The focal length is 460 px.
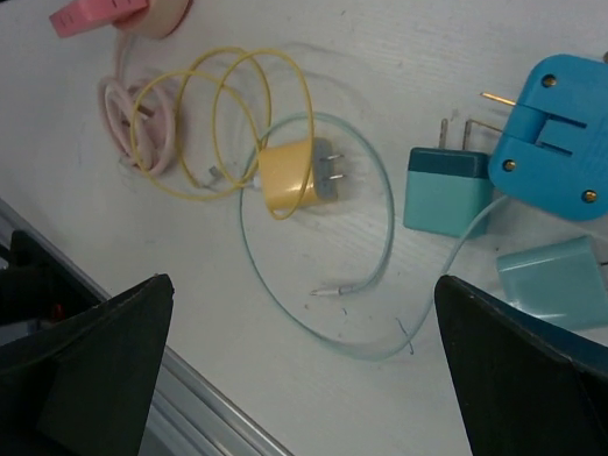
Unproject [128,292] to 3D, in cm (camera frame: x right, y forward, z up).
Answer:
(-4.7, 12.3, -1.7)

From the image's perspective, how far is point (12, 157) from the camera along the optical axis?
0.591 meters

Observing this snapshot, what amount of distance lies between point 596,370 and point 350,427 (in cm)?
26.7

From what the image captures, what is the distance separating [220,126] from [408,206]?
181mm

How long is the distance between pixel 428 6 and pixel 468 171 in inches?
4.10

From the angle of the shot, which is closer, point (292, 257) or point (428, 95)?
point (428, 95)

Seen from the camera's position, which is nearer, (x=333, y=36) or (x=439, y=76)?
(x=439, y=76)

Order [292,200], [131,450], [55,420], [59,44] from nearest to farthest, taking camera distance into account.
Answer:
[55,420] → [131,450] → [292,200] → [59,44]

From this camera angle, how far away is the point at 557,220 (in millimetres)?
228

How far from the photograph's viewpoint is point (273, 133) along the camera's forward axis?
0.332 meters

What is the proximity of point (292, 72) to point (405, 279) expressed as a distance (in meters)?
0.161

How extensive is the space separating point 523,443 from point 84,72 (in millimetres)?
514

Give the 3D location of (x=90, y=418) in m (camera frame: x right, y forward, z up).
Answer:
(-0.044, 0.094, -0.039)

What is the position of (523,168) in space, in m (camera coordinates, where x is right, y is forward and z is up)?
(0.100, 0.207, 0.027)

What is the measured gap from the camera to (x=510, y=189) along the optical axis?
0.211 m

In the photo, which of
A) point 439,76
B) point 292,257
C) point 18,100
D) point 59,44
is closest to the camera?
point 439,76

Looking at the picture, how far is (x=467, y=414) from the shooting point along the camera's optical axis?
0.394ft

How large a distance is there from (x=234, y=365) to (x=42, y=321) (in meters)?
0.288

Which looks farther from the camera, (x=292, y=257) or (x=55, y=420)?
(x=292, y=257)

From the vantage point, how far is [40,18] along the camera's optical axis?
52.1 centimetres

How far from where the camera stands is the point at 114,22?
365mm

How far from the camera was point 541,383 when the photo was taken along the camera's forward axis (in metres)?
0.082

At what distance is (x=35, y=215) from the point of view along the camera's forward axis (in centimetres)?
56.3
